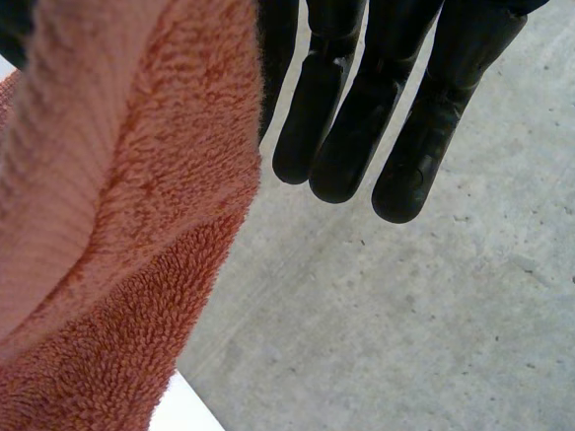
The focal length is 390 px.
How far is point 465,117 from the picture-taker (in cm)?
72.9

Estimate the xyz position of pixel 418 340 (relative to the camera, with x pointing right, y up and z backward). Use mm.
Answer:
(222, -212, -662)

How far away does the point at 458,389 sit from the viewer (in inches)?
24.81

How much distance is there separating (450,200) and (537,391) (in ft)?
1.067

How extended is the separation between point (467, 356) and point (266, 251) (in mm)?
393

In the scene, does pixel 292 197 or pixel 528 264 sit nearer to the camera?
pixel 528 264

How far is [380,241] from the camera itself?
0.718m

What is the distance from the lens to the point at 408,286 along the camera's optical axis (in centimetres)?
68.7

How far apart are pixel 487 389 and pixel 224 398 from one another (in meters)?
0.454

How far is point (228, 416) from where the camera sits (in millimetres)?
718

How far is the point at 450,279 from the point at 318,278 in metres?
0.230

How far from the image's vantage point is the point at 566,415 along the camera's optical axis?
58.5 cm

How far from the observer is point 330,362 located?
692 mm

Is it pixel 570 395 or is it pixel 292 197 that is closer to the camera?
pixel 570 395

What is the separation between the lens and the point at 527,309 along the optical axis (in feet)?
2.066

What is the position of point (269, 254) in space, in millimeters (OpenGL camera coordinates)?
(-35, -78, -770)

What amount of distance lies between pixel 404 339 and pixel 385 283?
0.099 metres

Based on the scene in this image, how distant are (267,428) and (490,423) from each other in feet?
1.201

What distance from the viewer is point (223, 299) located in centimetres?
77.4

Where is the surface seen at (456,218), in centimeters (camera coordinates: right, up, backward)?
(29.8, -0.5, -69.1)
